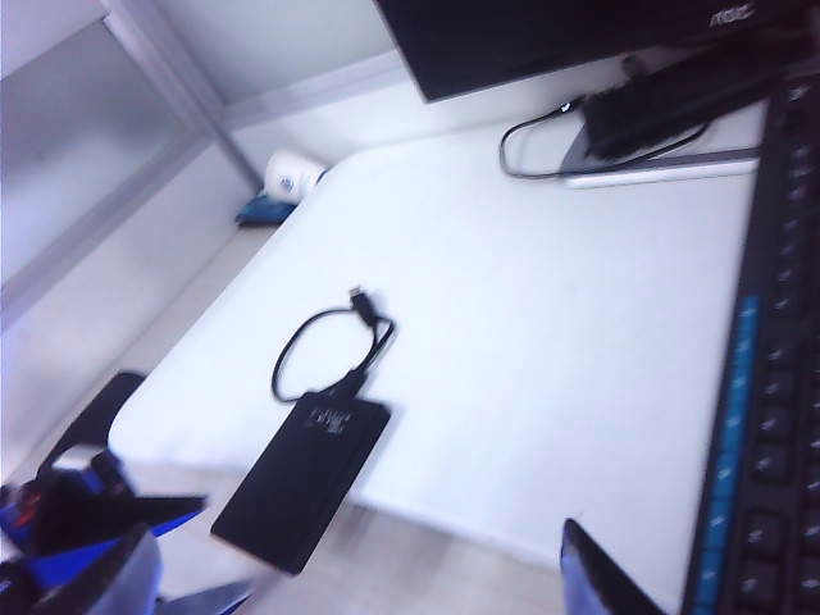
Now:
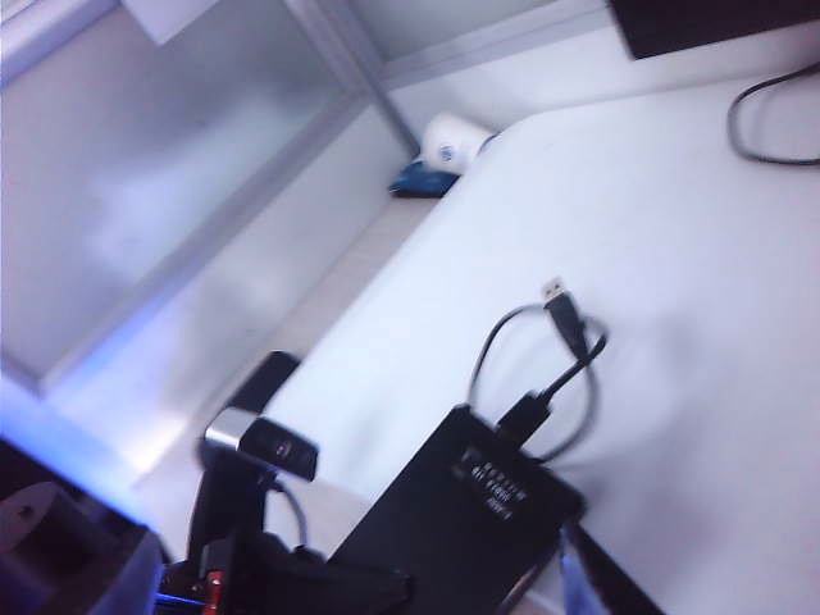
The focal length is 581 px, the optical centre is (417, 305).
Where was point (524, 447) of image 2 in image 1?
[352, 397]
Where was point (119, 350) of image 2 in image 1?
out of view
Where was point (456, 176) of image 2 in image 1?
[294, 205]
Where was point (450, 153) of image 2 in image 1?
[291, 185]
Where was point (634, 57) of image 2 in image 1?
[427, 99]
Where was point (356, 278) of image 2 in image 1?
[205, 301]
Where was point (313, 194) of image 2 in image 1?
[158, 224]
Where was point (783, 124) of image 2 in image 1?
[535, 152]
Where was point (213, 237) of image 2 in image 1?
[53, 266]
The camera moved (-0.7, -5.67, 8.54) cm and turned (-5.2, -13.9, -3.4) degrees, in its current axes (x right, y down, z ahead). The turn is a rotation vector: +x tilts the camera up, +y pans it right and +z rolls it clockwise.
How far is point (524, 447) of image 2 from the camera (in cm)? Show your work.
In image 1: (352, 397)
Lens distortion: small
Without the rotation = (352, 397) rotated by (5.2, 13.9, 3.4) degrees = (490, 344)
Disparity in y = 344 − 447 = -103 px
Pixels from centre = 344 − 305 = 39 px
Depth = (focal length × move down − pixels from centre × move ahead) / disparity = (581 × (-5.67) − 39 × 8.54) / (-103) = (-3294.27 − 333.06) / (-103) = -3627.33 / (-103) = 35.2 cm
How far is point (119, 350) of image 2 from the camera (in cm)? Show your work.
In image 1: out of view, so can't triangulate
Depth ≈ 67.4 cm
